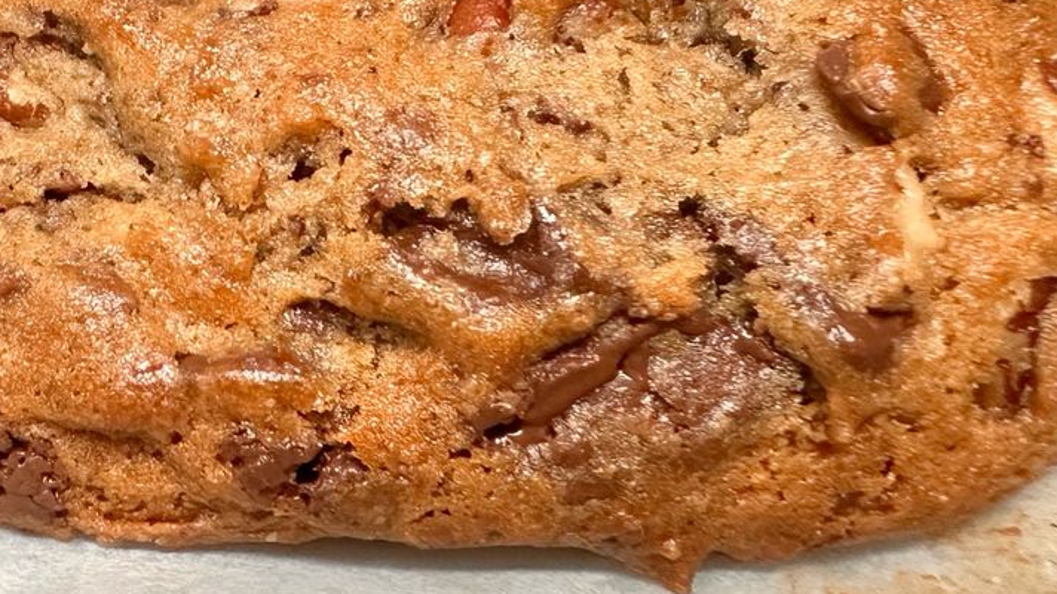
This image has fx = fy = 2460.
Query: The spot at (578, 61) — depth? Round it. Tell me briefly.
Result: Roughly 17 cm.
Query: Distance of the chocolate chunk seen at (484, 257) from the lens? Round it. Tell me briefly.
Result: About 16 cm.
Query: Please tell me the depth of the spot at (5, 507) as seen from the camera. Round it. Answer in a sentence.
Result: It's 17 cm away.
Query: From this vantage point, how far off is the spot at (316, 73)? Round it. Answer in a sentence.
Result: That's 17 cm.
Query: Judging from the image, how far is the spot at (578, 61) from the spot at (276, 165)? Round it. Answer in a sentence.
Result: I get 2 cm.
